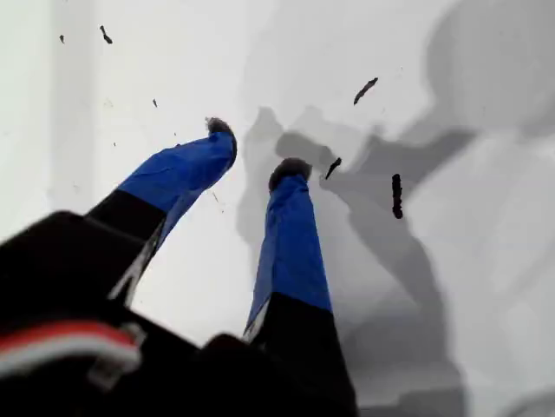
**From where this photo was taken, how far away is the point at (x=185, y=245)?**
~24.8 centimetres

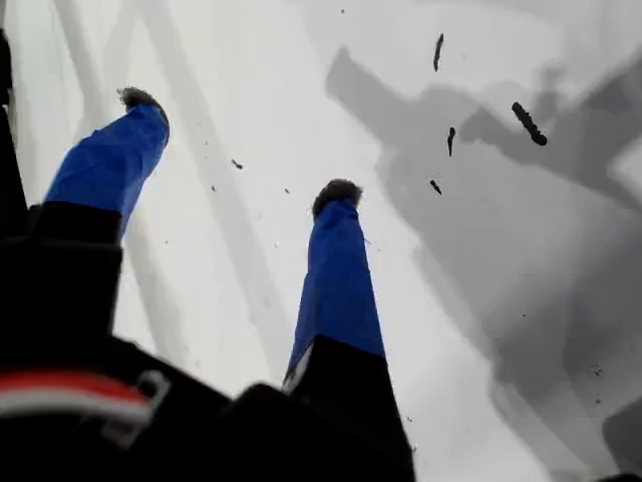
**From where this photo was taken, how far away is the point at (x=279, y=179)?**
~27.5 centimetres

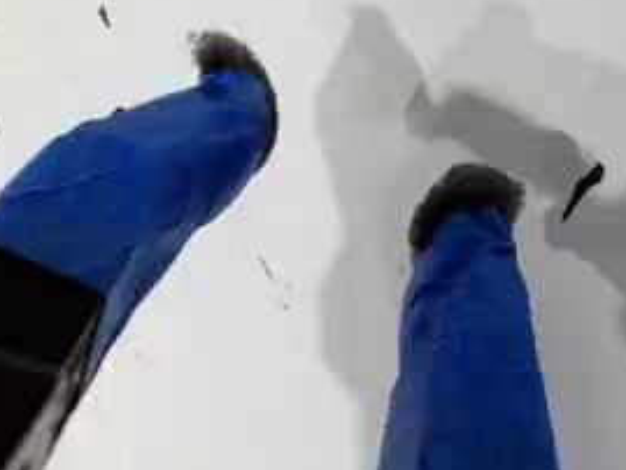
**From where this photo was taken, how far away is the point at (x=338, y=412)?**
~22.8 centimetres

